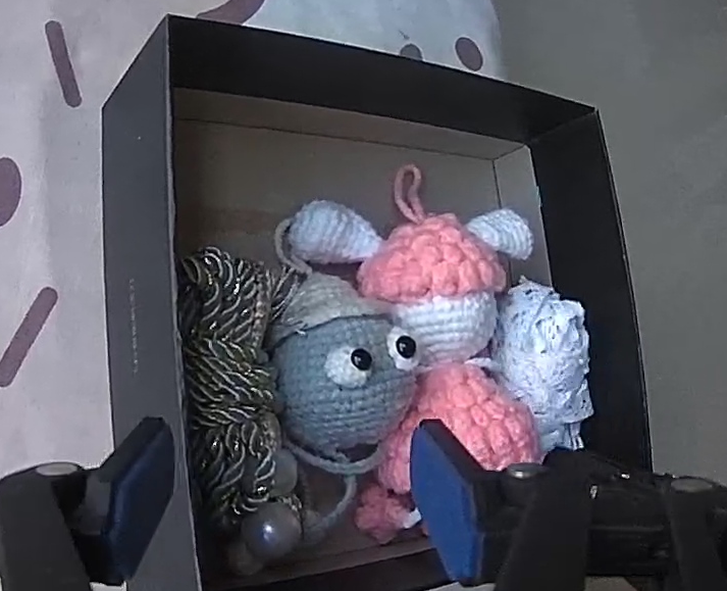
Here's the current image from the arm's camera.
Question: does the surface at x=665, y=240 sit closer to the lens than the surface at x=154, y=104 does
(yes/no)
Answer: no

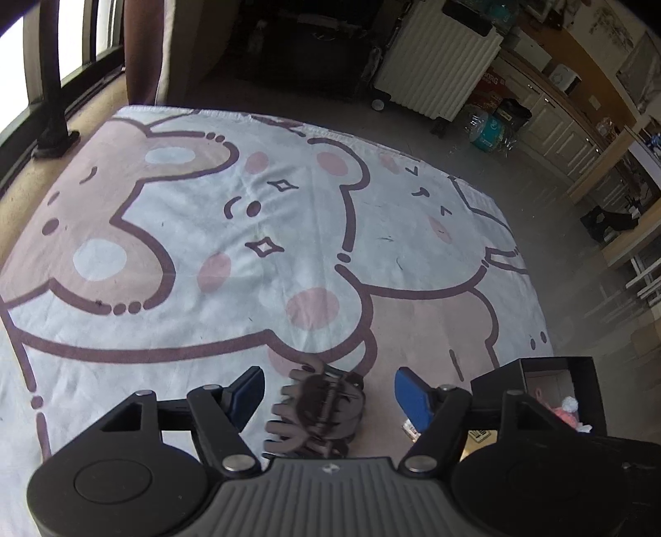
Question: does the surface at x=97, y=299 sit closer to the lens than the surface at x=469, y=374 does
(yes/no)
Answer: yes

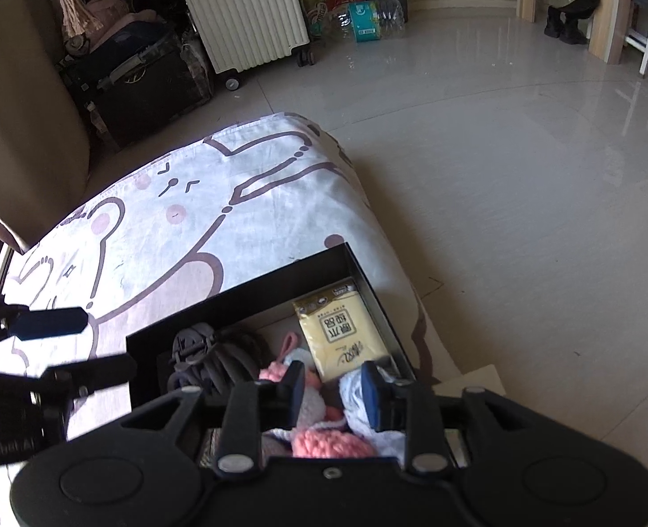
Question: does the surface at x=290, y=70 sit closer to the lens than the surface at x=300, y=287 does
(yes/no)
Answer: no

